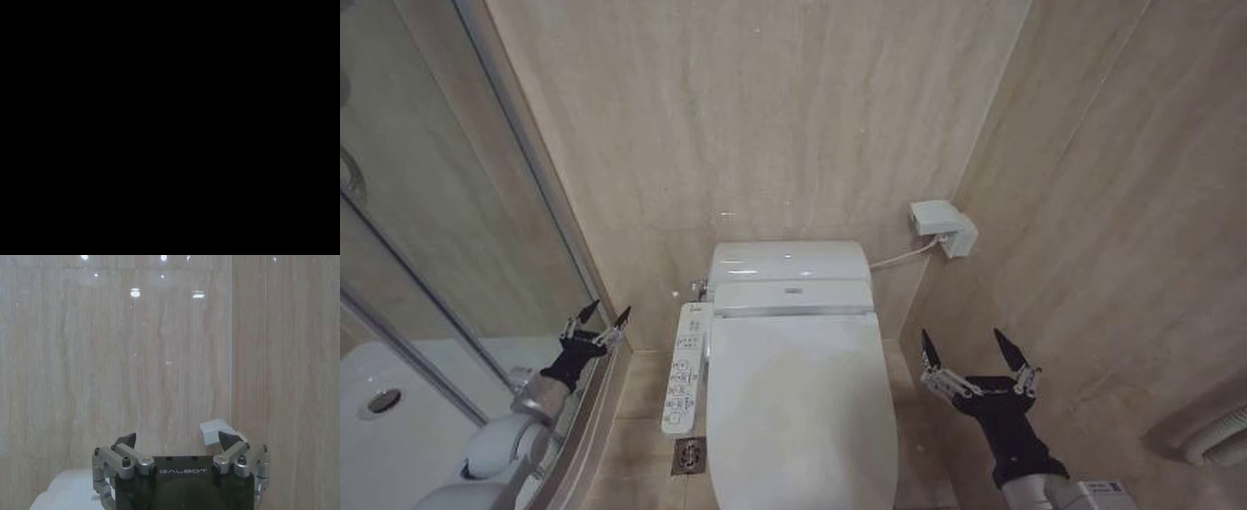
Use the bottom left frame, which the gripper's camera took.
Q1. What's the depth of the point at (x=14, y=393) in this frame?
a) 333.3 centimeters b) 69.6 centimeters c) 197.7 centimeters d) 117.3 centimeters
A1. b

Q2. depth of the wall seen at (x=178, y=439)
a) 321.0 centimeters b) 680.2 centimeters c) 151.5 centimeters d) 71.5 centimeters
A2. d

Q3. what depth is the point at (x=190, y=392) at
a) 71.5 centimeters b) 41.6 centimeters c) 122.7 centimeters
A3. a

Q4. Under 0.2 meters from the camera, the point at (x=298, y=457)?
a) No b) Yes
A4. a

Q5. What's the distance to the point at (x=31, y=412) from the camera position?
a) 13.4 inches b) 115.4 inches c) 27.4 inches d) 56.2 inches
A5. c

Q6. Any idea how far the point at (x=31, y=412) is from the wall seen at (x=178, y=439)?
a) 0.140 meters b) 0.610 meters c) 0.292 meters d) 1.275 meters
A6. b

